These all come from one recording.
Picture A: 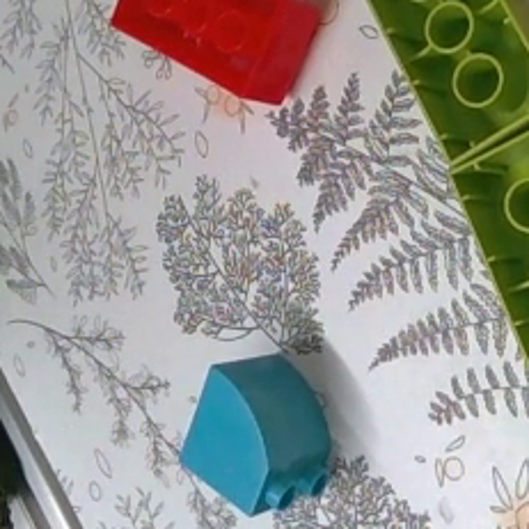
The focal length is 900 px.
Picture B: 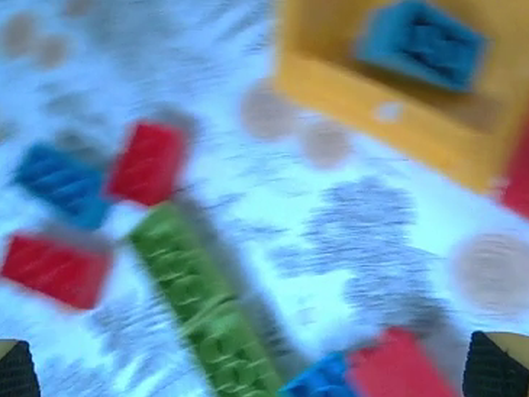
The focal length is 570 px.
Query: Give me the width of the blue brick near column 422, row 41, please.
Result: 0.037 meters
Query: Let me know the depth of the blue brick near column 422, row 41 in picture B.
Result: 0.275 meters
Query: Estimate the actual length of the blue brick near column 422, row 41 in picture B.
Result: 0.061 meters
